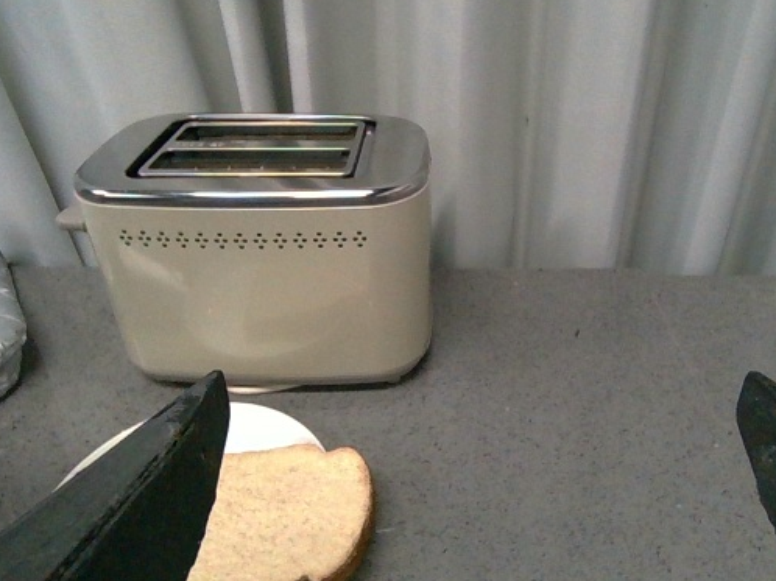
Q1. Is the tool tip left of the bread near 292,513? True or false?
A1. False

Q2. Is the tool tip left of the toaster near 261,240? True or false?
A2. False

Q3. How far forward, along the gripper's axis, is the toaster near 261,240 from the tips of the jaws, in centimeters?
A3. 29.1 centimeters

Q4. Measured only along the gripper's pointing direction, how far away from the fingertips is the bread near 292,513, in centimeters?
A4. 16.9 centimeters

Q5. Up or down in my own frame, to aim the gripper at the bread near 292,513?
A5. Down

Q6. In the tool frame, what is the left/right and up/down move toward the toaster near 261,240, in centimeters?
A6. Left 11.7 centimeters; down 13.6 centimeters

